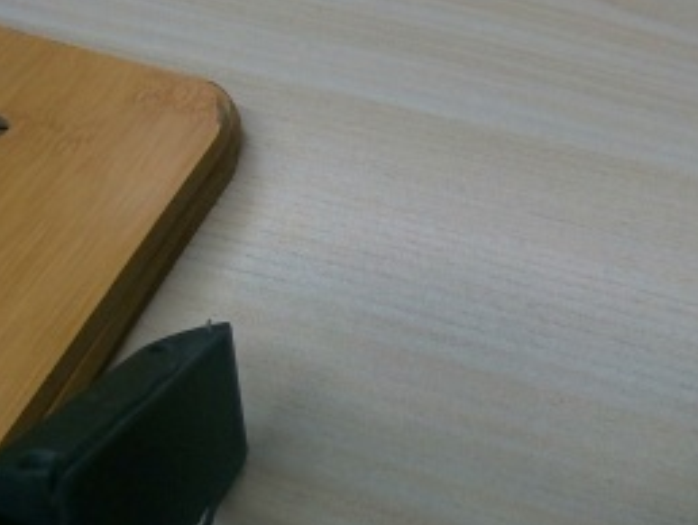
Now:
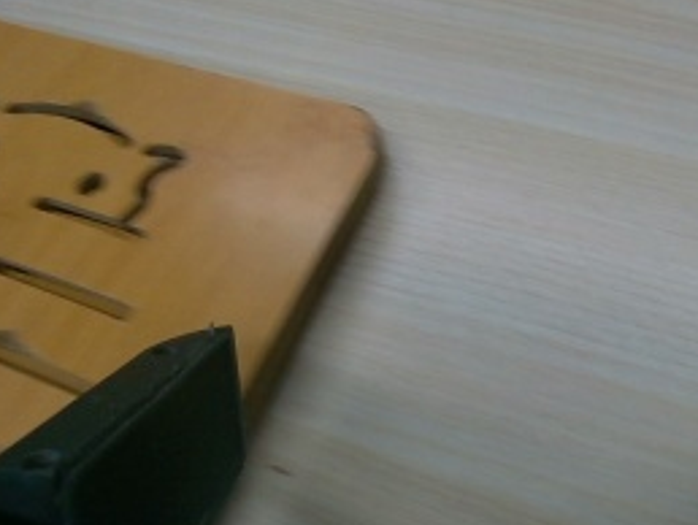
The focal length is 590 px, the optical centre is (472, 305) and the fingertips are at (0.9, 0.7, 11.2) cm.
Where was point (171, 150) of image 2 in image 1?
out of view
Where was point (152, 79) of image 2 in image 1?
out of view
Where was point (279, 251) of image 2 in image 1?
[108, 228]
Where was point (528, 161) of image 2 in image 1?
[394, 141]
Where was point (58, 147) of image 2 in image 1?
out of view
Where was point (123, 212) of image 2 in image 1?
out of view
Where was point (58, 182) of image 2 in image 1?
out of view
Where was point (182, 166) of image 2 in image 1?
[3, 135]
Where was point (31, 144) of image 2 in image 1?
out of view
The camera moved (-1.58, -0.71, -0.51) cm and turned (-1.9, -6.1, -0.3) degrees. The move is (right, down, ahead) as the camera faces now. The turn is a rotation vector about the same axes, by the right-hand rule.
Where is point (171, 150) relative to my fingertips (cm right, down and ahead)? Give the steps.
In image 1: out of view, so can't triangulate
Estimated depth ≈ 12.9 cm
Right of the camera = (x − centre x) × depth / focal length = (171 − 472) × 12.9 / 590 = -6.6 cm
Down from the camera = (y − centre y) × depth / focal length = (150 − 305) × 12.9 / 590 = -3.4 cm
Offset = (right, down, depth) − fingertips = (-6.6, -3.4, 12.9) − (0.9, 0.7, 11.2) = (-7.5, -4.1, 1.7) cm
Would closing now pinch that exact spot? no
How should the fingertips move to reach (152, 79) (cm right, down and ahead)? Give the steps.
In image 1: out of view, so can't triangulate
Estimated depth ≈ 14.0 cm
Right of the camera = (x − centre x) × depth / focal length = (152 − 472) × 14.0 / 590 = -7.6 cm
Down from the camera = (y − centre y) × depth / focal length = (79 − 305) × 14.0 / 590 = -5.4 cm
Offset = (right, down, depth) − fingertips = (-7.6, -5.4, 14.0) − (0.9, 0.7, 11.2) = (-8.5, -6.1, 2.8) cm
Would closing now pinch that exact spot? no
